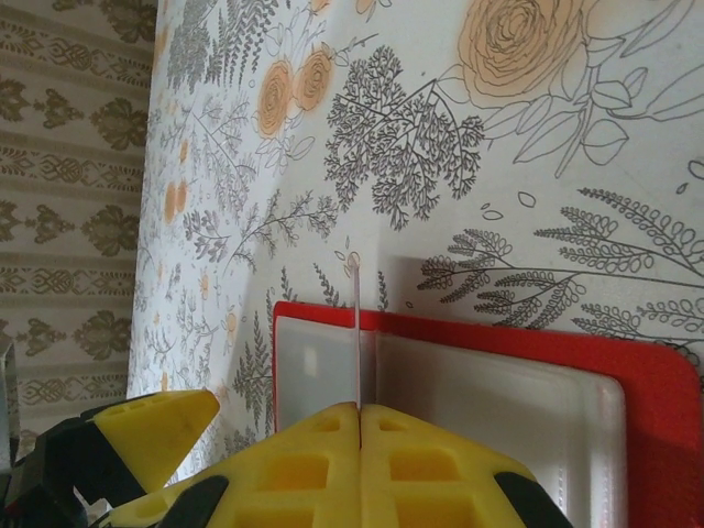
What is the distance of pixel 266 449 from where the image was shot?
7.1cm

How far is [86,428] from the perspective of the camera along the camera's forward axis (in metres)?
0.22

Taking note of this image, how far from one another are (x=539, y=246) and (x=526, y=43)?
0.05 m

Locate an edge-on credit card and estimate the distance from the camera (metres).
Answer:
[359,330], 0.143 metres

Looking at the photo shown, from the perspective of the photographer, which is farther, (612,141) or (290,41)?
(290,41)

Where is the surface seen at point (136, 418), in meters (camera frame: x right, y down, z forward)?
(-0.120, 0.085, 0.234)

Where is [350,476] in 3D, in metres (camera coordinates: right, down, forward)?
(-0.001, 0.031, 0.063)

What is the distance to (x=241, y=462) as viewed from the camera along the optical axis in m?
0.07

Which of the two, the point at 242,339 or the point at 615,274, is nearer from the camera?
the point at 615,274

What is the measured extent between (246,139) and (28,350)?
1.543 ft

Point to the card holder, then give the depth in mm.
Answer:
(660, 380), 78 mm

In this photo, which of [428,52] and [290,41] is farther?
[290,41]

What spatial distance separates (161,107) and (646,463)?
501 millimetres

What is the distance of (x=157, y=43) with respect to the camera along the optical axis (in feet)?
1.61

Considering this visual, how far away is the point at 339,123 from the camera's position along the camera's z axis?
175 millimetres

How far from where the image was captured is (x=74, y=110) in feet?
1.75

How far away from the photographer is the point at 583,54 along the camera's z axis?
0.313 feet

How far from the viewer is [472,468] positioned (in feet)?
0.21

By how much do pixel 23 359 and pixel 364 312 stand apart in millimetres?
565
